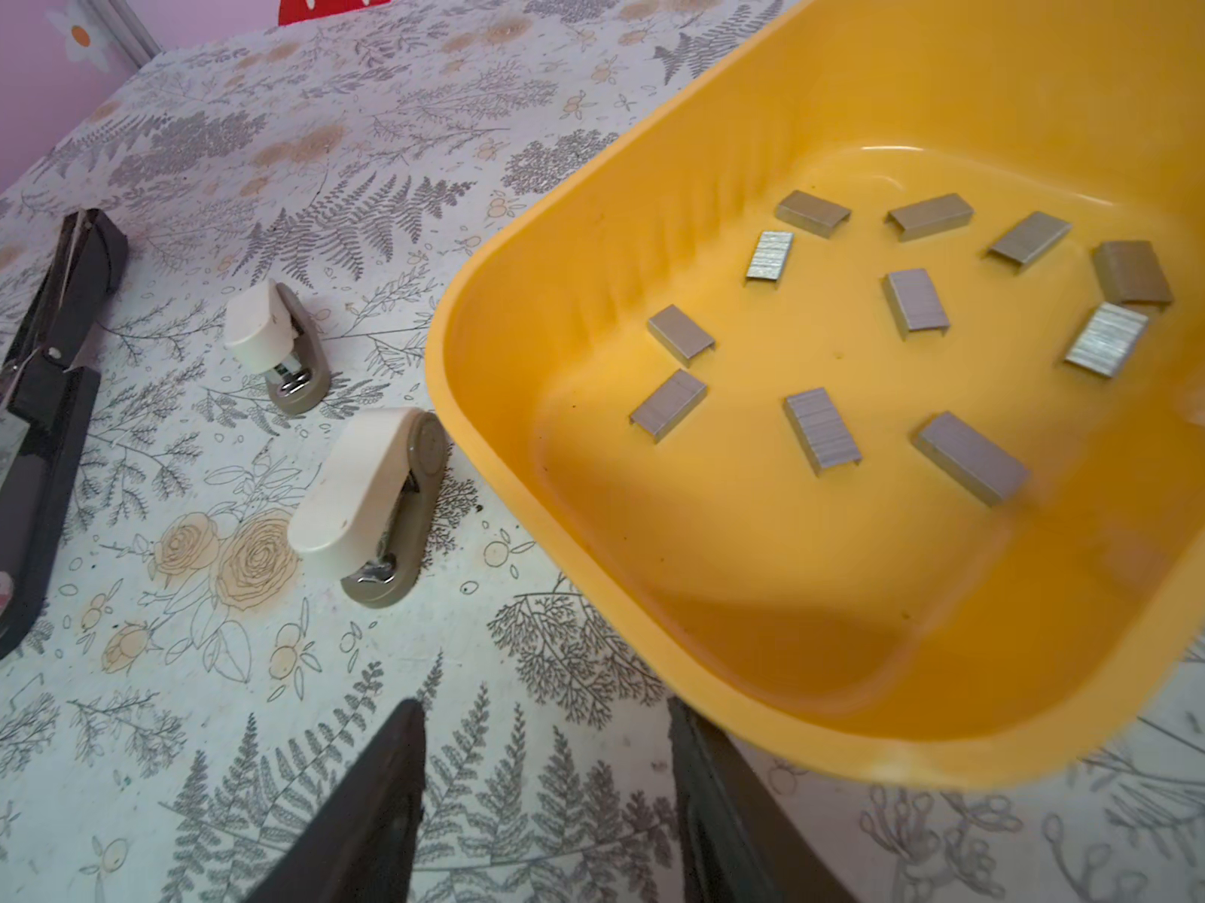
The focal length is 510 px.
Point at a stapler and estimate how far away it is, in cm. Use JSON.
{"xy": [359, 524], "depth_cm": 15.3}
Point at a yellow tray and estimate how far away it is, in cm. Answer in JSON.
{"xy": [901, 631], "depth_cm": 13.6}
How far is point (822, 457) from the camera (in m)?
0.161
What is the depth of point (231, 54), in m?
0.545
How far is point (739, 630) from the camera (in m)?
0.146
